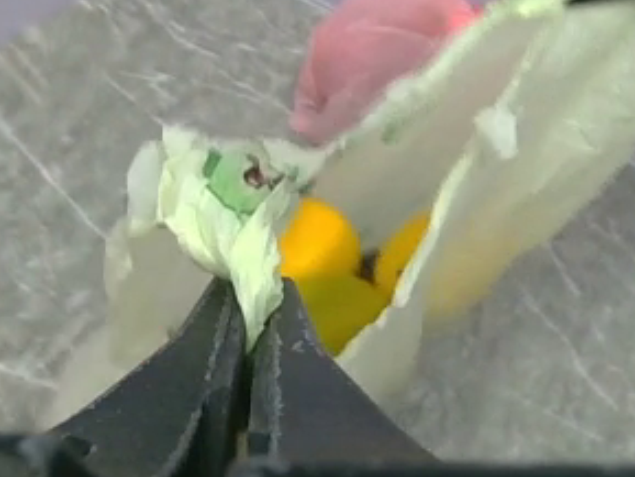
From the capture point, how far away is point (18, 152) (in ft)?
2.328

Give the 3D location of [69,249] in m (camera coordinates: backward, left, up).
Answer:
(-0.656, 0.190, -0.008)

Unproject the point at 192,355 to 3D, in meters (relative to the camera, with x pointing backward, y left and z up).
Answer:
(-0.104, 0.015, -0.014)

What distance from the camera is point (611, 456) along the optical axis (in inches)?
24.57

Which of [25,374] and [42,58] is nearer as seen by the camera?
[25,374]

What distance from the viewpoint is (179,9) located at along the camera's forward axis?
87.3cm

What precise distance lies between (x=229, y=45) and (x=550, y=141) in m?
0.504

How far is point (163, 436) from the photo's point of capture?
80 mm

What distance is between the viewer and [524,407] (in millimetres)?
637

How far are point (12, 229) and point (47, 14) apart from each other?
279 millimetres

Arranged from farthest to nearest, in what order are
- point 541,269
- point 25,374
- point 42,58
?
point 42,58 > point 541,269 > point 25,374

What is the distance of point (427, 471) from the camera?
0.034 metres

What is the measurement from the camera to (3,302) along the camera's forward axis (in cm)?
61.5

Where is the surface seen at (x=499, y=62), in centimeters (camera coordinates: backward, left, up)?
(-38.7, -8.2, 8.0)

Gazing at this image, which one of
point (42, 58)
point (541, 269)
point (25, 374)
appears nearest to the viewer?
point (25, 374)

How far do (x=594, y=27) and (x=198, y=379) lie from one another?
341 millimetres

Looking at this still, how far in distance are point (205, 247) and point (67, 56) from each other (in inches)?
28.64

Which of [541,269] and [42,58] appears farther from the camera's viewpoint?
[42,58]

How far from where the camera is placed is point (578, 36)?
1.269 ft

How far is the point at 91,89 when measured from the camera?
774 millimetres

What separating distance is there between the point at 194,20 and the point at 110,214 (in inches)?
10.83

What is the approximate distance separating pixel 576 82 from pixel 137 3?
58.5 cm
